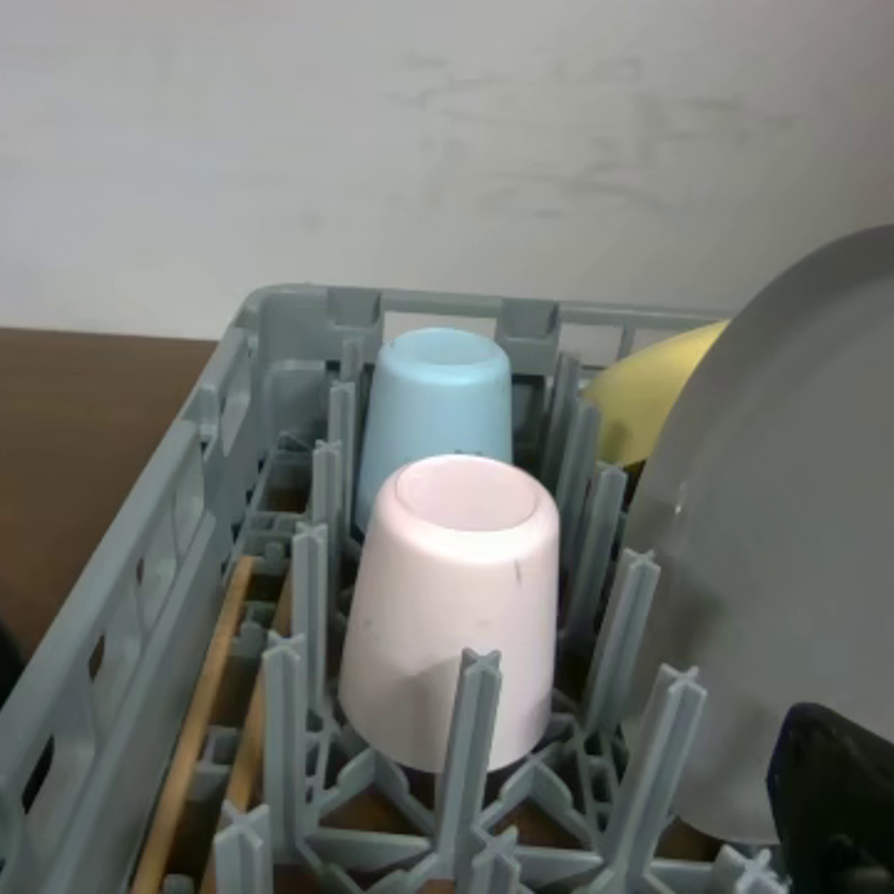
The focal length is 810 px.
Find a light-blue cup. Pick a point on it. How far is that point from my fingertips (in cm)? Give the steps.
Where the fingertips would meet: at (366, 740), depth: about 9.5 cm
Light-blue cup: at (443, 373), depth: about 32.6 cm
Forward = object depth - fingertip depth = 32.6 - 9.5 = 23.1 cm
Right of the fingertips: about 3.1 cm
Down from the fingertips: about -6.3 cm
Straight-line distance = sqrt(forward^2 + right^2 + down^2) = sqrt(23.1^2 + 3.1^2 + (-6.3)^2) = 24.1 cm
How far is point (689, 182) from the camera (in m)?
0.550
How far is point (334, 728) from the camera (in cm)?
28.3
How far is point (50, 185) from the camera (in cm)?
58.0
